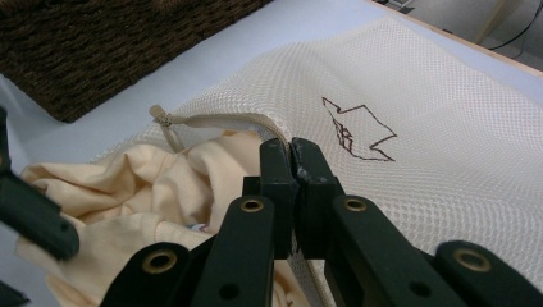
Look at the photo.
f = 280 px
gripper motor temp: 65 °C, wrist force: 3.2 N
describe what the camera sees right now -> Black gripper fingers are at the zipped opening of a white mesh bag with an arrow drawn on it, with cream fabric poking out and a brown woven basket behind.
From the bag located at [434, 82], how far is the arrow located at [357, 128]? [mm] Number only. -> 107
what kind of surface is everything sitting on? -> Everything is on a flat, pale white or bluish tabletop.
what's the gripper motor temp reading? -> 65 °C
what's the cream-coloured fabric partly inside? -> the white mesh bag
